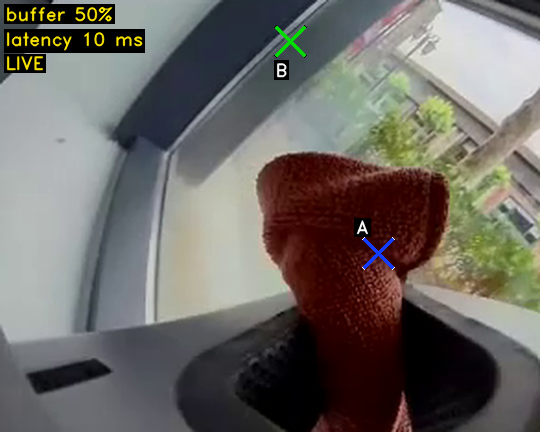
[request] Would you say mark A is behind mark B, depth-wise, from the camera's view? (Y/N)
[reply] N.
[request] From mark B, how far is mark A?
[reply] My estimate is 524 mm.
